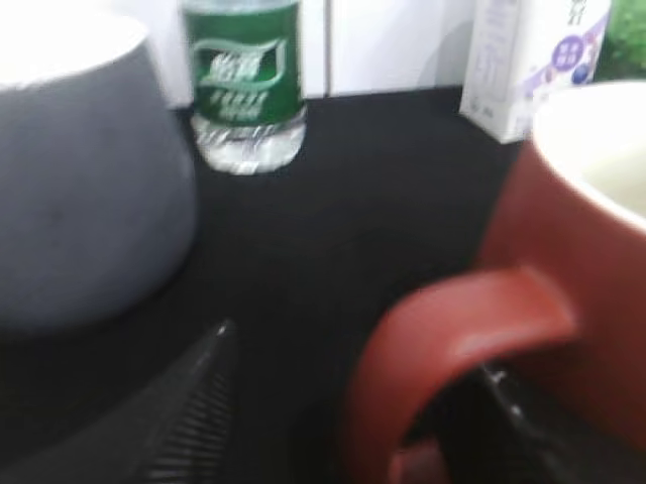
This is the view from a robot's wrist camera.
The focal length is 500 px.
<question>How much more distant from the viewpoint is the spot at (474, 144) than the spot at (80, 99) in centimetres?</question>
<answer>15.2 cm</answer>
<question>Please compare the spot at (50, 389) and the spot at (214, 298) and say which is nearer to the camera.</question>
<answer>The spot at (50, 389)</answer>
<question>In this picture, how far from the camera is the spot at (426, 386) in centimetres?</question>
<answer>8.4 cm</answer>
